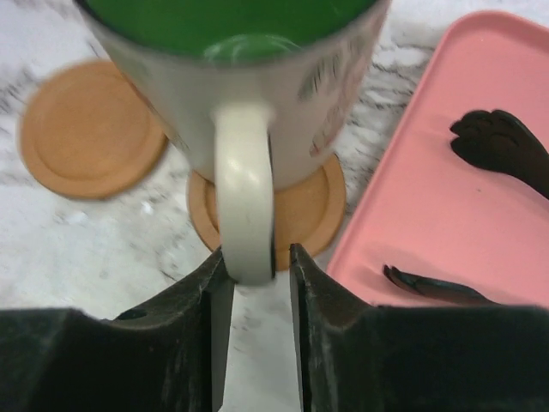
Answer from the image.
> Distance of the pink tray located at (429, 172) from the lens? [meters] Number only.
0.20
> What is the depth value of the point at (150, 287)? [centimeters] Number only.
19
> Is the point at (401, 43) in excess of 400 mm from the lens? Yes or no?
no
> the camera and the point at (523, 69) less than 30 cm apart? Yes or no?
yes
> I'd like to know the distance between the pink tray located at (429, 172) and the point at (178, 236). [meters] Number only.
0.15
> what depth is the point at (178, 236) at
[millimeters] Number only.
192
